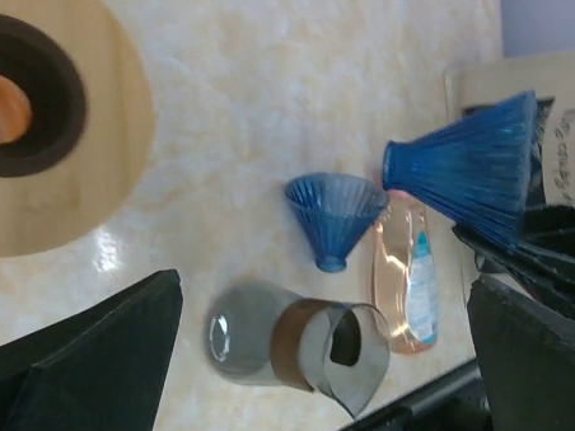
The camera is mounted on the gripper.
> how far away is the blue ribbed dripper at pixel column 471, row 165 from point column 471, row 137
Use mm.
About 16mm apart.
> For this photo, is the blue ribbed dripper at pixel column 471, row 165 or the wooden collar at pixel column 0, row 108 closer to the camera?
The wooden collar is nearer.
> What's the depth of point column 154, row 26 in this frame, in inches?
Roughly 15.3in from the viewpoint.
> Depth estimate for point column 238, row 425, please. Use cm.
Close to 43.1cm.
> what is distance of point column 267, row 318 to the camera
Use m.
Estimated at 0.451m.
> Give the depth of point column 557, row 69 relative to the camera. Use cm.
The depth is 56.2cm.
